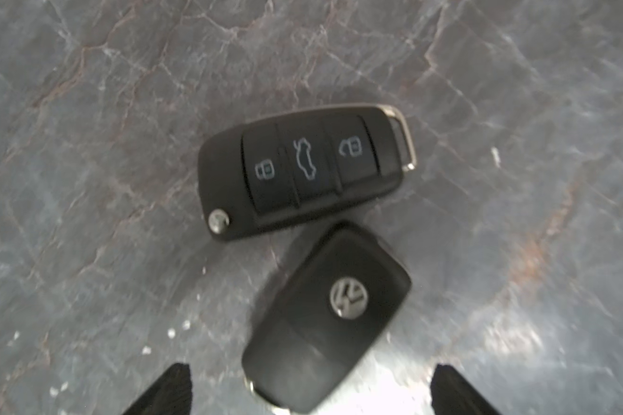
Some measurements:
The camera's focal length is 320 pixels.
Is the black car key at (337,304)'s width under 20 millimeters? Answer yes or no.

No

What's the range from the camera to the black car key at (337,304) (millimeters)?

102 millimeters

